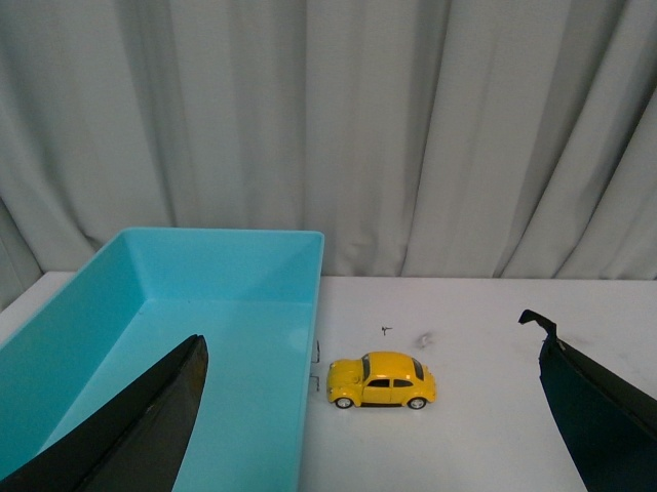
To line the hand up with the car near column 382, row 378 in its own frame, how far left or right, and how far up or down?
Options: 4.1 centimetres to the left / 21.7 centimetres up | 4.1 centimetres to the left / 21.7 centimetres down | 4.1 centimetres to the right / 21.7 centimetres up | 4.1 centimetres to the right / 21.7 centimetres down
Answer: 4.1 centimetres to the right / 21.7 centimetres down
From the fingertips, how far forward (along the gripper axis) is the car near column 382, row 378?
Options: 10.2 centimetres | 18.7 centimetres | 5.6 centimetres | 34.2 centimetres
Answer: 18.7 centimetres
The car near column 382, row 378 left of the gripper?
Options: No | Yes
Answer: No
